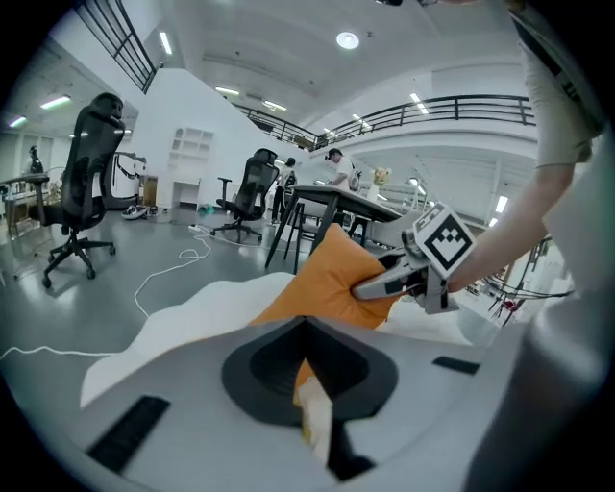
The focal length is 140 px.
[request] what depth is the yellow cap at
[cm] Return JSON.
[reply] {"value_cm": null}
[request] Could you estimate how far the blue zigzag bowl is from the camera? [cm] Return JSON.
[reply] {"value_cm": null}
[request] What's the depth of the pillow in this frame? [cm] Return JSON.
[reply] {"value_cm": 23}
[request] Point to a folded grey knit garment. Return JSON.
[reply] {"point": null}
